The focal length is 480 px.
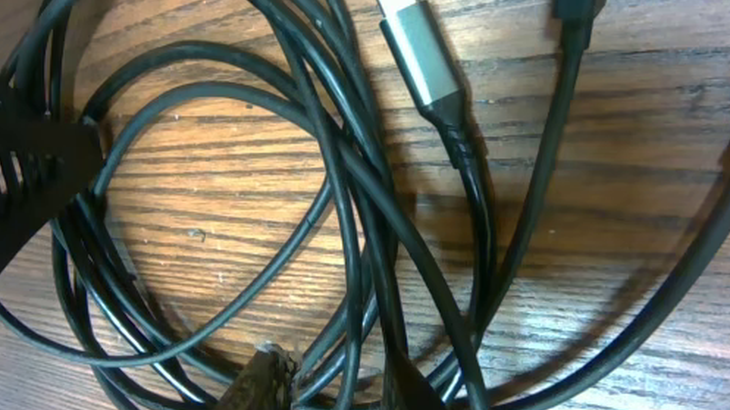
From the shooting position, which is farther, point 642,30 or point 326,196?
point 326,196

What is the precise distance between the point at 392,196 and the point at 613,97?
0.047m

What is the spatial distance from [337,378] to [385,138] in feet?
0.233

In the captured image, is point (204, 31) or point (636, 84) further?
point (204, 31)

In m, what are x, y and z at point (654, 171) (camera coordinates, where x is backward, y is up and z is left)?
(-0.095, 0.007, -0.057)

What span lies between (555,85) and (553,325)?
0.053m

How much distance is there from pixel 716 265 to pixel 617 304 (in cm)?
1.9

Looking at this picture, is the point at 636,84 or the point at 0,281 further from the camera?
the point at 0,281

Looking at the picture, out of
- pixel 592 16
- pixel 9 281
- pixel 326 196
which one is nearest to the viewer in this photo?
pixel 592 16

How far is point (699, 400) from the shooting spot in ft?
0.337

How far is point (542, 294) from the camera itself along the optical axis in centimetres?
11.0

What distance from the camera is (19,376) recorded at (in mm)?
212

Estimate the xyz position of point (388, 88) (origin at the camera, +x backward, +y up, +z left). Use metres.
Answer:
(-0.112, 0.027, -0.005)

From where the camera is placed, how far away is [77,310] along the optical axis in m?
0.170

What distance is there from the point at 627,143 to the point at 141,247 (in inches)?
5.68

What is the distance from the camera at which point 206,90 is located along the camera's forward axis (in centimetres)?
12.7

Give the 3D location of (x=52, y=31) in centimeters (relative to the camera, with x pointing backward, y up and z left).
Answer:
(-13.5, 5.2, 9.3)

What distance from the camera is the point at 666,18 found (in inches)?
3.48

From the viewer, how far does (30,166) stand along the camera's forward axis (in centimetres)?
12.5

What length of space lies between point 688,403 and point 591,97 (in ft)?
0.222

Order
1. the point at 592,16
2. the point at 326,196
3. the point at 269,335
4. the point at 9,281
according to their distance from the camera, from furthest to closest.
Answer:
the point at 9,281 > the point at 269,335 > the point at 326,196 > the point at 592,16

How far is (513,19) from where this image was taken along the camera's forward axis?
0.098 metres

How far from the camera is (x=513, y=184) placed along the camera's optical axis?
10.6 centimetres
